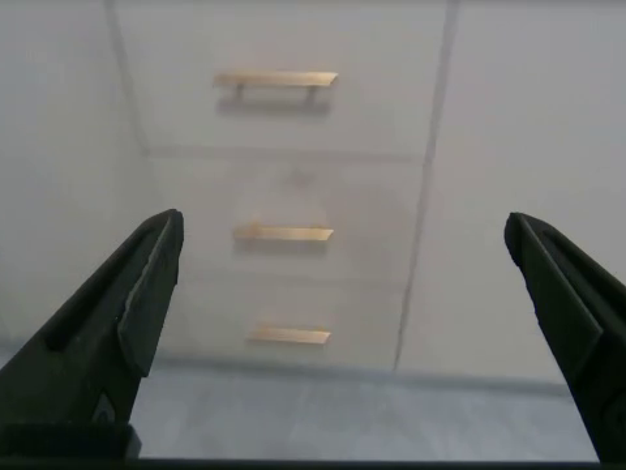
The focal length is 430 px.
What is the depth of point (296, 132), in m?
0.572
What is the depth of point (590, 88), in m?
0.501
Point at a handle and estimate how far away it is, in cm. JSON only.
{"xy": [249, 233], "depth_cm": 67.6}
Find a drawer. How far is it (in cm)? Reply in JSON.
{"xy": [372, 41], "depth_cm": 49.6}
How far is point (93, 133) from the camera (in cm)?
59.9
